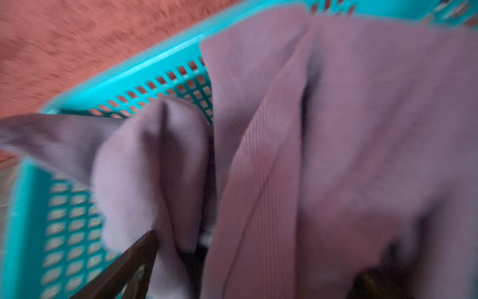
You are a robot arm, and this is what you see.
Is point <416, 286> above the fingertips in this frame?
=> No.
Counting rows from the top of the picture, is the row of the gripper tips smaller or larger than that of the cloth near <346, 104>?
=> The row number is larger for the gripper tips.
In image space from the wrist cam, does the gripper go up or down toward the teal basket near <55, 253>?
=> To point straight at the teal basket near <55, 253>, the robot's hand shifts in its camera picture down.
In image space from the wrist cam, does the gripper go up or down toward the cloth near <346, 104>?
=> To point straight at the cloth near <346, 104>, the robot's hand shifts in its camera picture up.
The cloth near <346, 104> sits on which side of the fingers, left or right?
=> Measured against the claw, the cloth near <346, 104> lies right.
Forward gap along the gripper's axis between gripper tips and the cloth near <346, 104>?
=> Projected onto the approach axis, the distance from the fingertips to the cloth near <346, 104> comes to 1.5cm.
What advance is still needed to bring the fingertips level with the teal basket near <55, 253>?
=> The along-axis distance from the fingertips to the teal basket near <55, 253> works out to 2.7cm.
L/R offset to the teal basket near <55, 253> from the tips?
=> Lining my fingers up with the teal basket near <55, 253> takes a sideways move of 15.0cm to the left.
